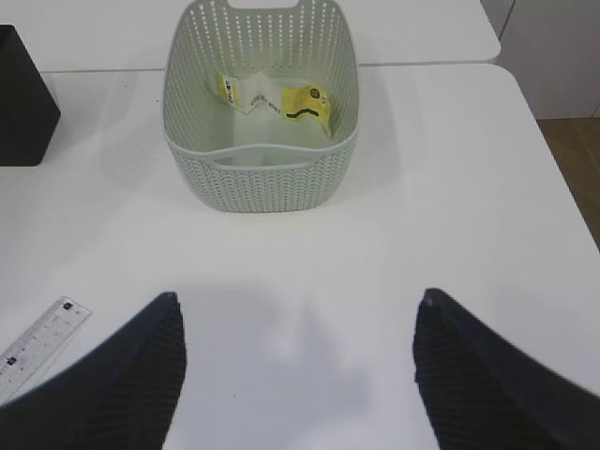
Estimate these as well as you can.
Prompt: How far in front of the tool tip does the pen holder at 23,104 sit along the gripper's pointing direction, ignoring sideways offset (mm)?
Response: About 317 millimetres.

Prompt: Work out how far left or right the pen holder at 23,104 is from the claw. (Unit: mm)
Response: Left 235 millimetres.

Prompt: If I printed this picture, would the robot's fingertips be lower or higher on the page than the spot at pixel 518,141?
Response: Lower.

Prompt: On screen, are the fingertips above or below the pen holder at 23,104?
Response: Below.

